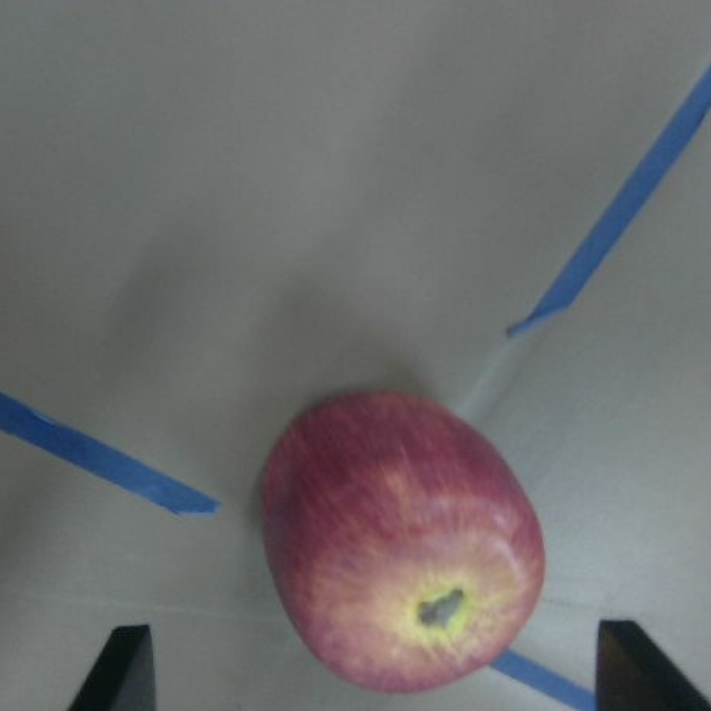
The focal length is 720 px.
The left/right gap between the gripper fingers and the apple at <405, 547> measures 11 mm to the right.
In the pointing direction, the distance still to close between the jaws and the apple at <405, 547> is 27 mm.
To line up on the apple at <405, 547>, the camera view shows the gripper should go up.
